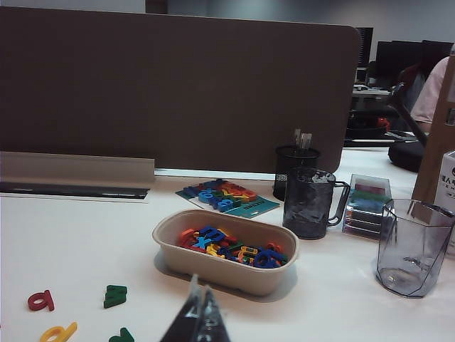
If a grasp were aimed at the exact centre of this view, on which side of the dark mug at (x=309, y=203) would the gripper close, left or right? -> Left
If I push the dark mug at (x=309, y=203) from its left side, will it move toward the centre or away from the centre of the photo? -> Away from the centre
